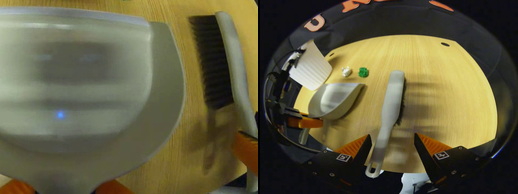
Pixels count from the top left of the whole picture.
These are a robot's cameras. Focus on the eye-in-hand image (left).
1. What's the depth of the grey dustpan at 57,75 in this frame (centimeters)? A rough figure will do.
12cm.
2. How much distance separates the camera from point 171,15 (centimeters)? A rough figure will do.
20cm.
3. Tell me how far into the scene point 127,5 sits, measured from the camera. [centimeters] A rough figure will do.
17cm.
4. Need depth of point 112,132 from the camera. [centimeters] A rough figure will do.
14cm.
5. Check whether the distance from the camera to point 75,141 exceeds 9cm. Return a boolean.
True
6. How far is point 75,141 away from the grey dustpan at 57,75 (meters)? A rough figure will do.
0.05m.
